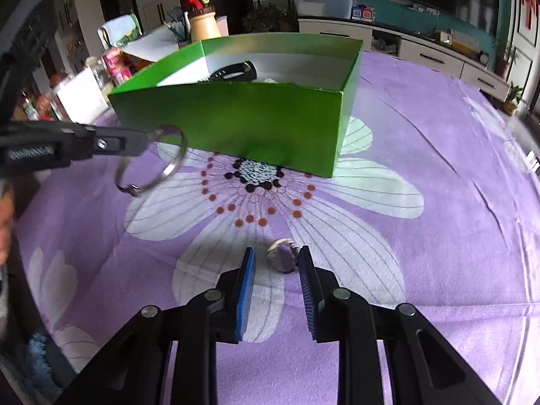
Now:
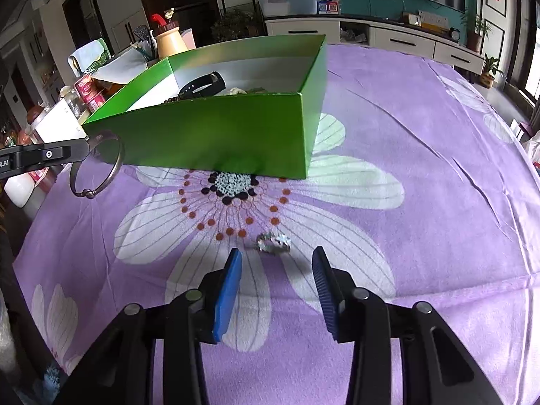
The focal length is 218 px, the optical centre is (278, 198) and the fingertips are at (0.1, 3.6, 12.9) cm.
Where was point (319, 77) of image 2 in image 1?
[354, 81]
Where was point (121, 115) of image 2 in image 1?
[148, 89]
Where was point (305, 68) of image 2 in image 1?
[344, 70]
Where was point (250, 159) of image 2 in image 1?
[277, 151]
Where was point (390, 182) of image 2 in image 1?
[411, 193]
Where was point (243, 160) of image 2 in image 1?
[270, 150]
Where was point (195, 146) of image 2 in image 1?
[222, 130]
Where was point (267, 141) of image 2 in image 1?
[297, 135]
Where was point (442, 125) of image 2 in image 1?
[465, 146]
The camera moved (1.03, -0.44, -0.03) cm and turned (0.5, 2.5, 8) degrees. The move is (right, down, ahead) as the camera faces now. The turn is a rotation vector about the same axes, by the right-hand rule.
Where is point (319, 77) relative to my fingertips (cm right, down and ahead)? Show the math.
In image 1: (354, 81)
Lens distortion: too large to triangulate
Depth ~ 18.2 cm
Right of the camera ~ 3.9 cm
Down from the camera ~ -11.5 cm
From the fingertips = (right, down, depth) - fingertips = (3.9, -11.5, 18.2) - (0.1, 3.6, 12.9) = (3.8, -15.1, 5.3) cm
If I closed now, would that point be between the fingertips? no
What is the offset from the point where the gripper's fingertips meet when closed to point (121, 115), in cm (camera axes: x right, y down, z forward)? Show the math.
In image 1: (148, 89)
Lens distortion: too large to triangulate
Depth ~ 15.1 cm
Right of the camera ~ -14.4 cm
Down from the camera ~ -7.6 cm
From the fingertips = (right, down, depth) - fingertips = (-14.4, -7.6, 15.1) - (0.1, 3.6, 12.9) = (-14.5, -11.2, 2.2) cm
If I closed now, would that point be between the fingertips? no
